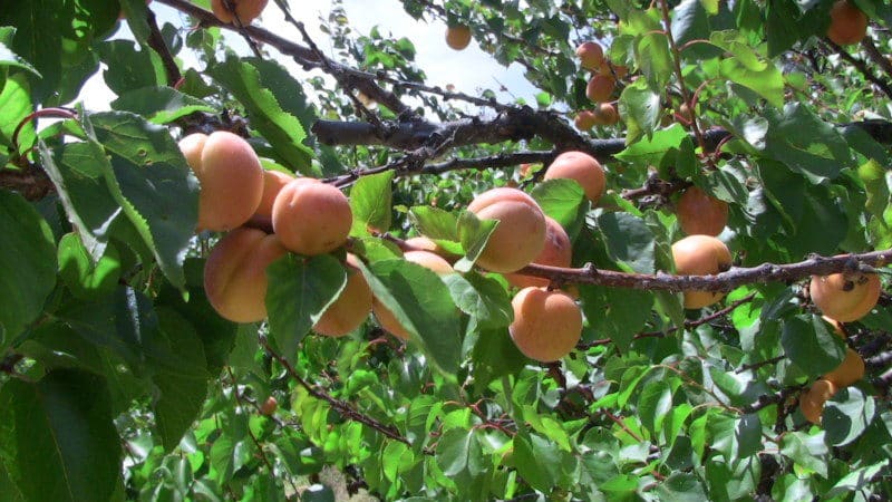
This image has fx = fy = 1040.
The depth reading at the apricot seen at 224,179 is 0.489 meters.
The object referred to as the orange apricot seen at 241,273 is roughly 0.045 meters long.
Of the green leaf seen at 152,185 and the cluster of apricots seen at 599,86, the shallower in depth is the green leaf.
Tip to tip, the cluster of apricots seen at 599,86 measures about 0.139 meters.
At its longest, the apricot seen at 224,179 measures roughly 0.046 meters.
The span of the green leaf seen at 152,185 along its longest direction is 0.082 meters.
